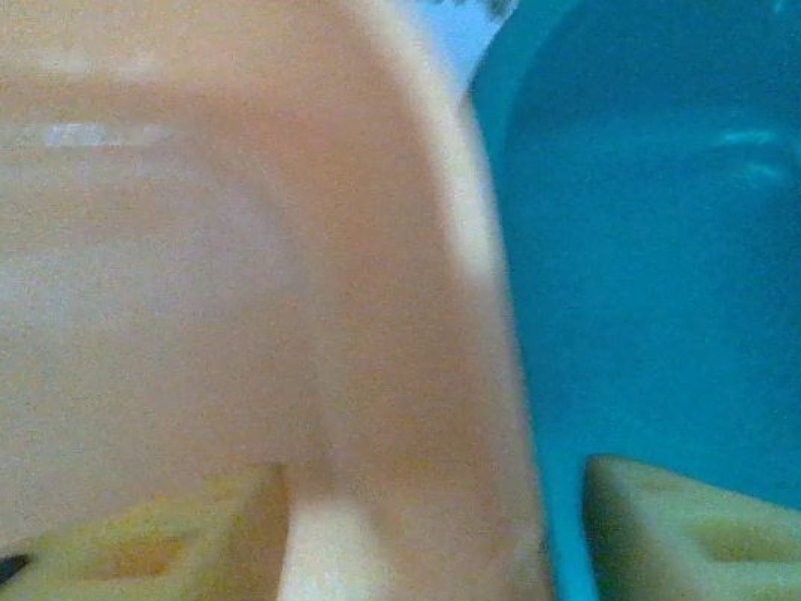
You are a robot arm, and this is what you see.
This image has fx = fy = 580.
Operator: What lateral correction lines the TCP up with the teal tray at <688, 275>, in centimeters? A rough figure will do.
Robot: 7 centimeters to the right.
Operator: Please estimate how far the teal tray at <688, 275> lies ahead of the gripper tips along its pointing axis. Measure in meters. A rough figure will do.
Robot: 0.07 meters.
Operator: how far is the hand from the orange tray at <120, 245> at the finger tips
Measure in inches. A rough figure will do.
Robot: 3 inches.
